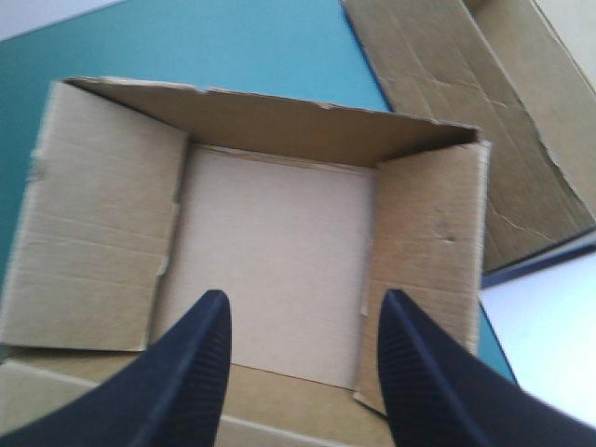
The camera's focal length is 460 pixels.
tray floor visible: yes
